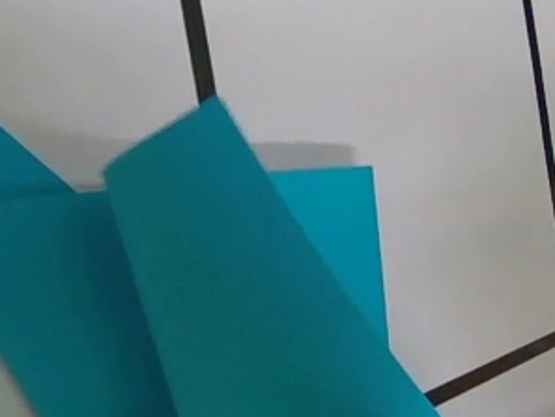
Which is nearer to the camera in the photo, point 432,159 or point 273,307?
point 273,307

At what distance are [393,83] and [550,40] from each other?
0.063 metres

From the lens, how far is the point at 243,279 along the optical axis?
0.263 ft

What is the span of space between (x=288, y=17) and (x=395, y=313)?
0.205 ft

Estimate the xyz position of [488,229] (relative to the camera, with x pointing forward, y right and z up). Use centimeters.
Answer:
(17.2, 5.0, -0.5)

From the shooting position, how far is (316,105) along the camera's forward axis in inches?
5.63

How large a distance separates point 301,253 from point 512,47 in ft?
0.405

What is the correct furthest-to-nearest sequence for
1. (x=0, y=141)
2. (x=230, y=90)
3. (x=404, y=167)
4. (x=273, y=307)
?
(x=404, y=167), (x=230, y=90), (x=0, y=141), (x=273, y=307)

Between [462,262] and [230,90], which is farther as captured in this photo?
[462,262]

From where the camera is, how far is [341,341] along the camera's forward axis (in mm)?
88

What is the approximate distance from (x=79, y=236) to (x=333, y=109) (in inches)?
2.26

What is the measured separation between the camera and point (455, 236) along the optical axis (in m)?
0.164

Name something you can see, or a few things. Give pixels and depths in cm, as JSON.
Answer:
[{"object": "paper", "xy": [225, 318], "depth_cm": 8.1}]

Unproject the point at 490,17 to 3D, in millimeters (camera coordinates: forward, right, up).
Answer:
(178, 52, 47)

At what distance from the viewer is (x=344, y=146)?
14.7 centimetres

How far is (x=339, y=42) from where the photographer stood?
14.8 cm

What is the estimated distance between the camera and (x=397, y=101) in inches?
6.15

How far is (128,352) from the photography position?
4.53 inches
